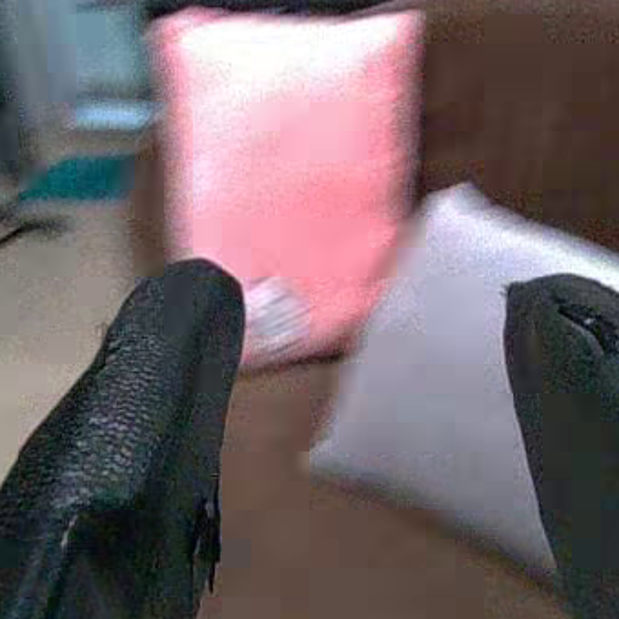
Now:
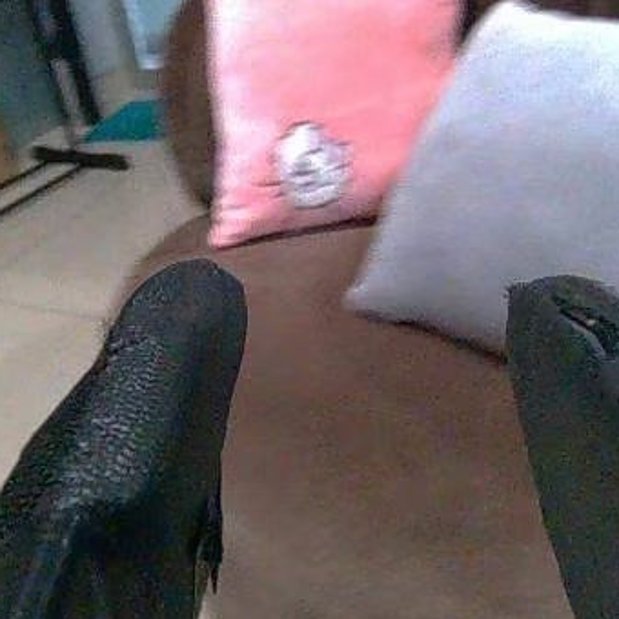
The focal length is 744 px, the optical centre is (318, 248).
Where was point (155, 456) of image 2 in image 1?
on the gripper
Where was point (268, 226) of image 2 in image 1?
hidden
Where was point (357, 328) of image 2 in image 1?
[321, 483]
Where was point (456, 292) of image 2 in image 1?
[410, 465]
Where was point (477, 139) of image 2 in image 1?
[428, 333]
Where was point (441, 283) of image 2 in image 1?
[397, 455]
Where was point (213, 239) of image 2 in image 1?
hidden
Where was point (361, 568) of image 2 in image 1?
out of view
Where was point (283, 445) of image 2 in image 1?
[260, 605]
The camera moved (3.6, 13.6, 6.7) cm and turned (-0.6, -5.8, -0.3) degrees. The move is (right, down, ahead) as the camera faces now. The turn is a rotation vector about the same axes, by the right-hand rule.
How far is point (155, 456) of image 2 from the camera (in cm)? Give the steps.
In image 1: it moves with the camera, so can't triangulate
Depth by eye ≈ 6.2 cm
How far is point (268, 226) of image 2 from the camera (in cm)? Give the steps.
In image 1: hidden, so can't triangulate
Depth by eye ≈ 73.0 cm
